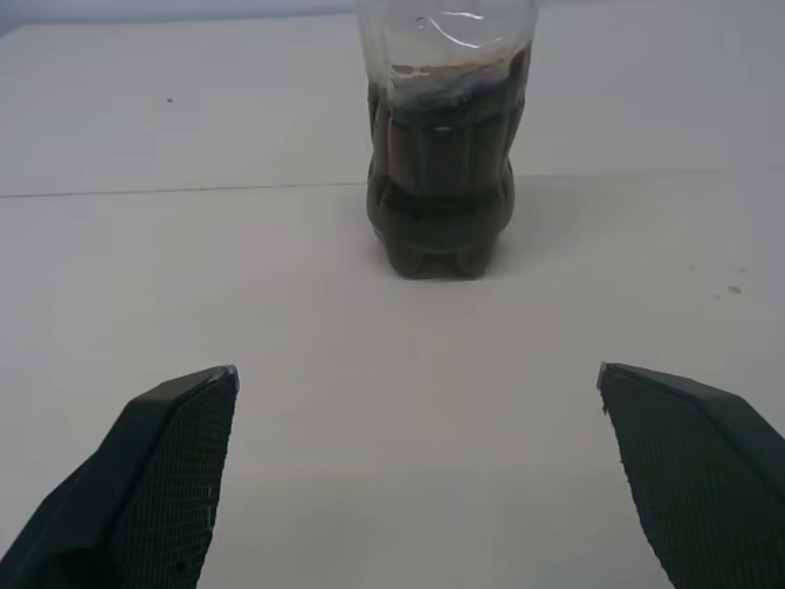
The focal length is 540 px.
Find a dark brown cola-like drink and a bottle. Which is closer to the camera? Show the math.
Dark brown cola-like drink: pixel (440, 195), depth ≈ 20.4 cm
Bottle: pixel (447, 62), depth ≈ 17.3 cm
Depths: 17.3 < 20.4
Closer: bottle
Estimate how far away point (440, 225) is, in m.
0.212
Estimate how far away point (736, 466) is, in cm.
6.7
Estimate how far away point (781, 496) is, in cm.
6.1
